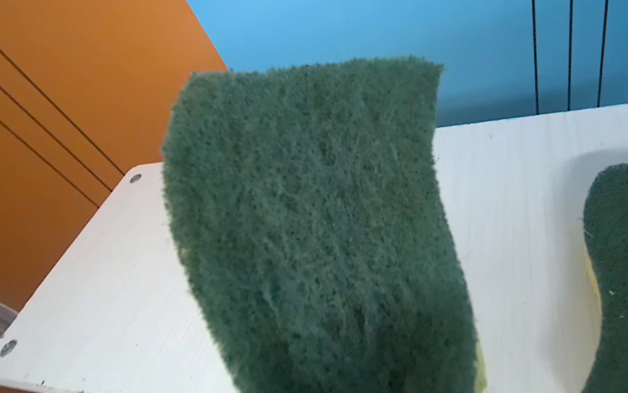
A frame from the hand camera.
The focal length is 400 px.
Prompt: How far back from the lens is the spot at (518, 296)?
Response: Around 18.1 centimeters.

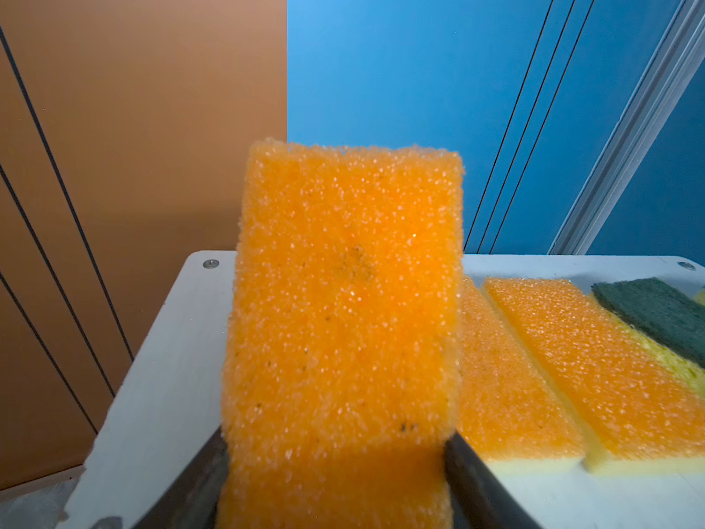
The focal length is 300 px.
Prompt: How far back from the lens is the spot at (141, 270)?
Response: Around 31.4 centimeters.

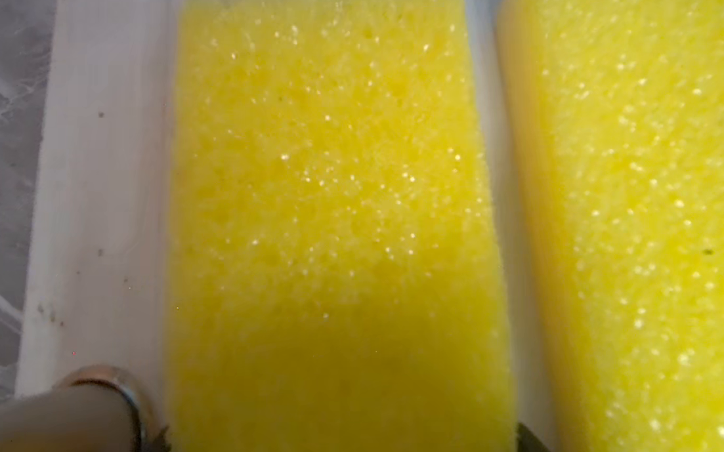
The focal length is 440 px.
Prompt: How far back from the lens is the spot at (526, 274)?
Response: Around 10.7 centimeters.

